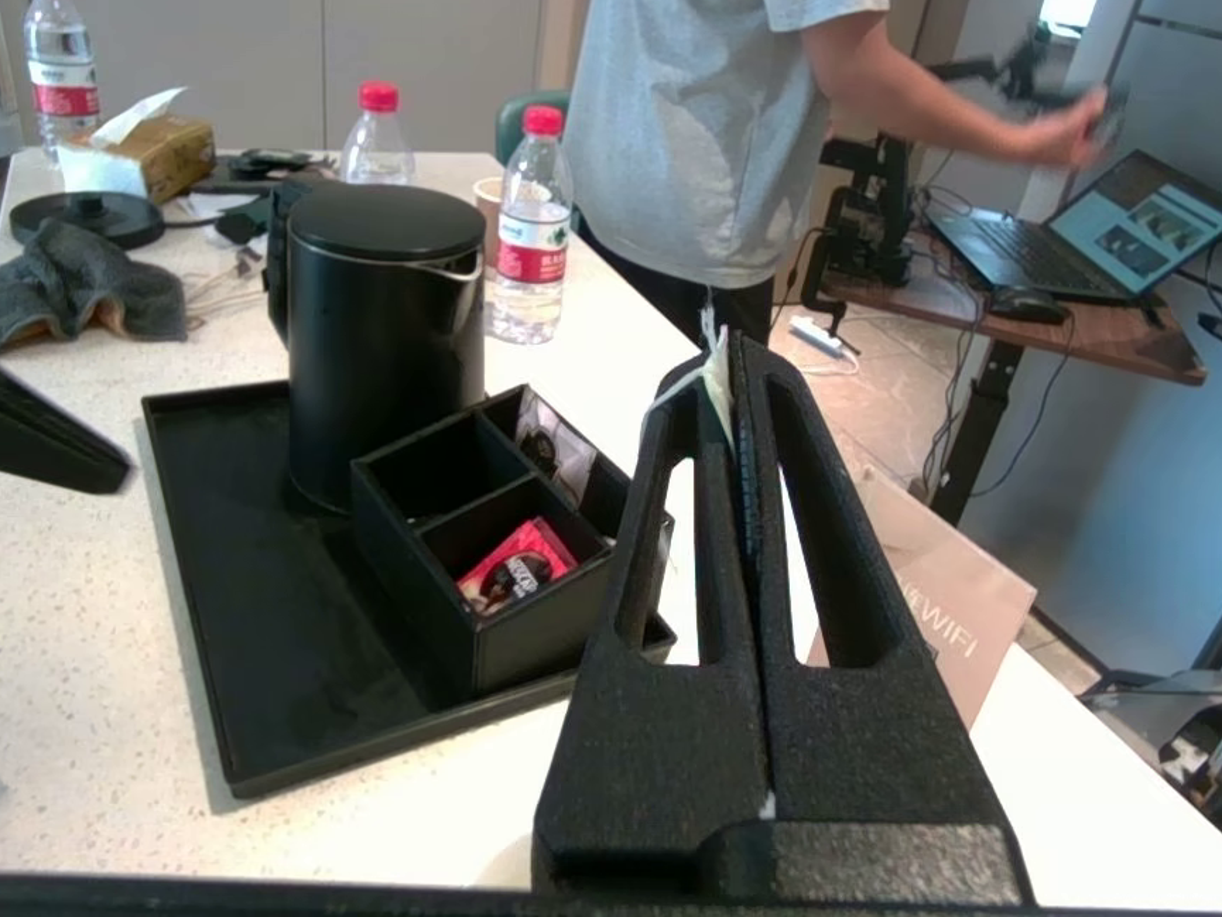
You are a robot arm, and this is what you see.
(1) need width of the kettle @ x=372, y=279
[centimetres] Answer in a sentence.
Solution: Edge to edge, the kettle @ x=372, y=279 spans 11.9 cm.
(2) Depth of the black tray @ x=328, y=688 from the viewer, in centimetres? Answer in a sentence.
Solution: The distance between the lens and the black tray @ x=328, y=688 is 47.9 cm.
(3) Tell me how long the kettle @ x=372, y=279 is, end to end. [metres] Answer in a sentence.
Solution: Along its longest axis, the kettle @ x=372, y=279 measures 0.170 m.
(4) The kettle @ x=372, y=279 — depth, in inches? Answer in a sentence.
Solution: Along the camera's viewing axis, the kettle @ x=372, y=279 is 20.7 in out.
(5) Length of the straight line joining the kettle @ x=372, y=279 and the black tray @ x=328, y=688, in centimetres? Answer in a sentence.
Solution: The distance of the kettle @ x=372, y=279 from the black tray @ x=328, y=688 is about 22.7 cm.
